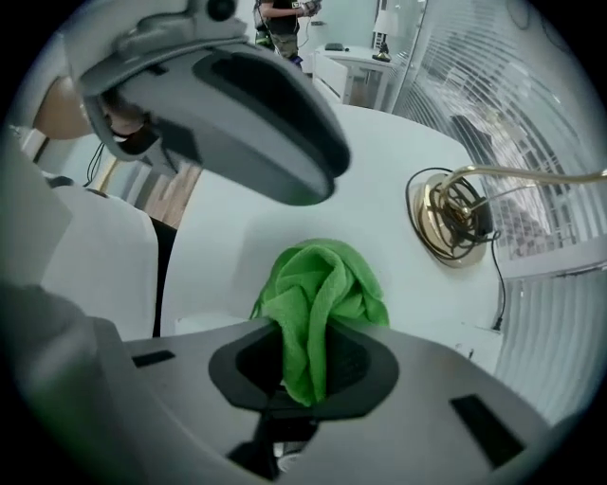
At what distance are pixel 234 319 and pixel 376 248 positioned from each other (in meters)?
0.203

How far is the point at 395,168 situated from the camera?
201mm

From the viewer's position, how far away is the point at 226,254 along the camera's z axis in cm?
18.4

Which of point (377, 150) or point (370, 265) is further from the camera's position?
point (377, 150)

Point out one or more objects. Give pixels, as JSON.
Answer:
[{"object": "cloth", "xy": [322, 285]}]

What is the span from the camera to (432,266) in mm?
158

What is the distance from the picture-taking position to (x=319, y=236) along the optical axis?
18.1 cm

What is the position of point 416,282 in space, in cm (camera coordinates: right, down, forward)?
(14.4, 5.2, 15.5)

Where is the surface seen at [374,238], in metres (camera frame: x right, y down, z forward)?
(0.089, -0.006, 0.175)

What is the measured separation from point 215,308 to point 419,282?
27.3cm

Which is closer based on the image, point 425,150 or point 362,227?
point 362,227

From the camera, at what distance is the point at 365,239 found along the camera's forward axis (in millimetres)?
176

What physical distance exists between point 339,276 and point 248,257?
0.430 feet

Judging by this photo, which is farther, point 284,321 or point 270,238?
point 270,238

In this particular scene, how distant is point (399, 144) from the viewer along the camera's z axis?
214 millimetres

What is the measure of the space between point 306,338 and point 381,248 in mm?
141

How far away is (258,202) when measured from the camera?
0.200 metres

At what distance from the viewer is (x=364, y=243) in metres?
0.175
